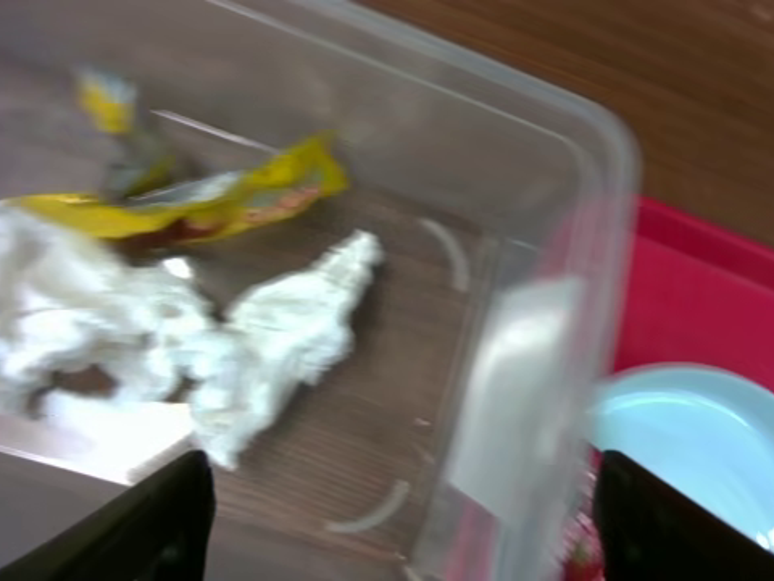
[request] If the camera had to face the red tray at <736, 309> squarely, which way would it rotate, right or left?
A. right
B. left
[reply] A
[request] Sharing only one half of the picture, left or right, which half would mostly leave out the red tray at <736, 309>?
A. left
B. right
[reply] A
